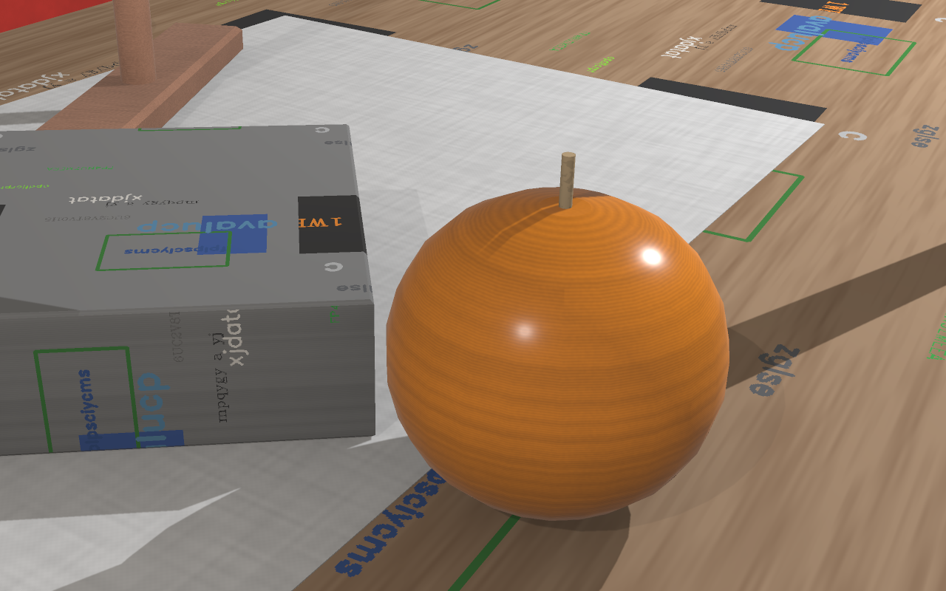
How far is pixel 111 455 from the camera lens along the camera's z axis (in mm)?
259

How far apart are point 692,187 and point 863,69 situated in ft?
0.56

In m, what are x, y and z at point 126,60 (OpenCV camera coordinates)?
(-0.123, -0.084, 0.439)

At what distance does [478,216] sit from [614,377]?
0.04 metres

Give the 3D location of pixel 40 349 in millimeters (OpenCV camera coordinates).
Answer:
(-87, 11, 247)

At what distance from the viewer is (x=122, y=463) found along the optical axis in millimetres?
257

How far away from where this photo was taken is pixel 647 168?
1.363 feet

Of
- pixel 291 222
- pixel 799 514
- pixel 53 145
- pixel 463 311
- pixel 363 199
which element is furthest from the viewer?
pixel 363 199

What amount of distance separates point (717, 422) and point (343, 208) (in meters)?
0.10

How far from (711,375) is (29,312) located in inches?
5.22

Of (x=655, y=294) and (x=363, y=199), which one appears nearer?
(x=655, y=294)

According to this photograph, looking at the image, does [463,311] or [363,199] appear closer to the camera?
[463,311]

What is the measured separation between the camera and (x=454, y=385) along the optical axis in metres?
0.21

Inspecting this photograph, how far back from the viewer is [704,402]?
0.22m

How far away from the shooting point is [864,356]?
306mm

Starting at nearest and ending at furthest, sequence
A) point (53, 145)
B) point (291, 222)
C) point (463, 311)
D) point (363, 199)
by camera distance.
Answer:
point (463, 311), point (291, 222), point (53, 145), point (363, 199)

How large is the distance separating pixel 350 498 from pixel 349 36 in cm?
34.1

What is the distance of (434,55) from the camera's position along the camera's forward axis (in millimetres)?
528

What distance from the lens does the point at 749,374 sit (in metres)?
0.30

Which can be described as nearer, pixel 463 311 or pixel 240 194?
pixel 463 311

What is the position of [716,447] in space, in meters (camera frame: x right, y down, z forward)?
(0.053, 0.033, 0.268)

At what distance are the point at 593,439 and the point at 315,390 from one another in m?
0.07

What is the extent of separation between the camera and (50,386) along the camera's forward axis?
0.25 metres
